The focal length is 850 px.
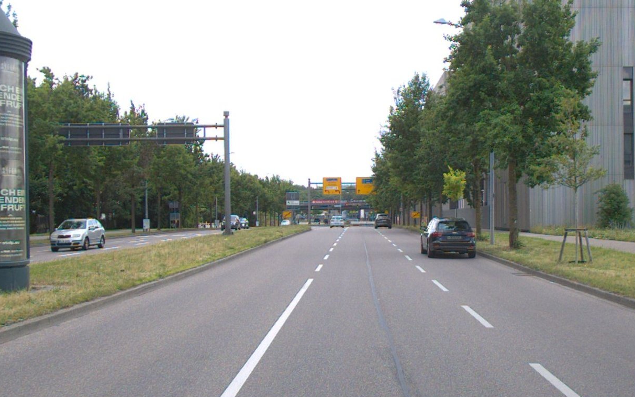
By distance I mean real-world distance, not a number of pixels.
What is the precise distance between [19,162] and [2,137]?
21.0 inches

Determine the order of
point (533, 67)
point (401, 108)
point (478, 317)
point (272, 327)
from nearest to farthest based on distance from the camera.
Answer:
point (272, 327), point (478, 317), point (533, 67), point (401, 108)

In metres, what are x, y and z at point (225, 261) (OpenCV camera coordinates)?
(-2.86, 1.89, 26.74)

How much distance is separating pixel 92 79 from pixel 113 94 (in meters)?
9.44

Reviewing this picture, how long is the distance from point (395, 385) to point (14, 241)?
386 inches

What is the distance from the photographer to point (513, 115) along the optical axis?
104 ft

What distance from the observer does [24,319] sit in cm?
1114

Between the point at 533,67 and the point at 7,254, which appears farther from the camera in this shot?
the point at 533,67

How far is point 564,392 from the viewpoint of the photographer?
7297 mm

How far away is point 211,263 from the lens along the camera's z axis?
948 inches

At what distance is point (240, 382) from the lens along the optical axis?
7.75 m

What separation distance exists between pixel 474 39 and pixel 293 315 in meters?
22.3

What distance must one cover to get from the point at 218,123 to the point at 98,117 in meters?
11.1

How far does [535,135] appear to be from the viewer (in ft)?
105

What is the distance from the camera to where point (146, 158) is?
248 ft

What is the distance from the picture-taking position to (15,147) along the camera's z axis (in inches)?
606

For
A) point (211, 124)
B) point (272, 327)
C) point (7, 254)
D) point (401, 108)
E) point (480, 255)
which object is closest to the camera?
point (272, 327)

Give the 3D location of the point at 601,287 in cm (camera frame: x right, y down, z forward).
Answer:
(579, 173, 1684)

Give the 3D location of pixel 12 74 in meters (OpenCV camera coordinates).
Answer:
(-5.36, -2.09, 15.37)

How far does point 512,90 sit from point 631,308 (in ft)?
66.3

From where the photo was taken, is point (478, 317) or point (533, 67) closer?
point (478, 317)

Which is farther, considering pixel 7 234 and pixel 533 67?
pixel 533 67

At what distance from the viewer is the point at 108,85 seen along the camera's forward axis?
66.6 metres
